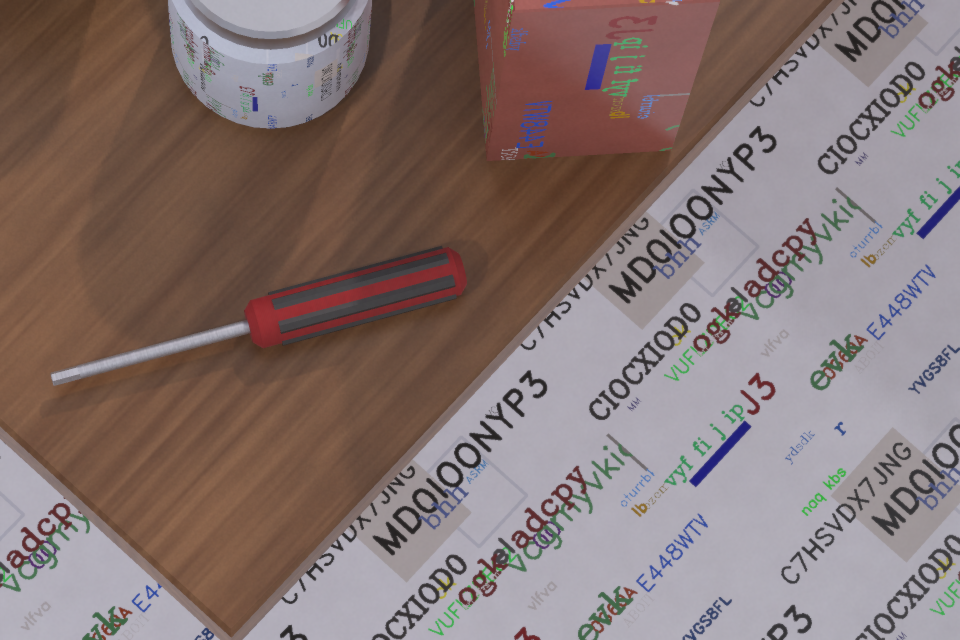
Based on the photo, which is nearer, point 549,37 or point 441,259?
point 549,37

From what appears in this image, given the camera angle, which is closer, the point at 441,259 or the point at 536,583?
the point at 441,259

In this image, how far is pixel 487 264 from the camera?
1.407 metres

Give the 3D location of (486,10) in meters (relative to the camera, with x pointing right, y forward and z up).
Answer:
(0.002, 1.373, 0.110)

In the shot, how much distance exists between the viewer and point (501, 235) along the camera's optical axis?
1.410 metres

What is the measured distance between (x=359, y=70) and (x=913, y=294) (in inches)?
36.54

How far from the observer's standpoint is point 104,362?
137.8cm

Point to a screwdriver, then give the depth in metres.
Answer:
(316, 308), 1.380 metres

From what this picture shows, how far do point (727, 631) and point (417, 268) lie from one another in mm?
880

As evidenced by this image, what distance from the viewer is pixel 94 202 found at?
140.5 cm

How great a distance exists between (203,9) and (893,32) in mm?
1062

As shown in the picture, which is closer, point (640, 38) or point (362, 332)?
point (640, 38)

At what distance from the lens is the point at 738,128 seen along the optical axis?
2.307 m

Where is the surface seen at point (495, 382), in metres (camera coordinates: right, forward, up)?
(0.009, 2.258, -0.036)

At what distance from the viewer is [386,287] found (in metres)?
1.384

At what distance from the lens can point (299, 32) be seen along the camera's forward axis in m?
1.324

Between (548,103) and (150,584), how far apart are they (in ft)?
3.001

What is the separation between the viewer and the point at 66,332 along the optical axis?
1.392 meters
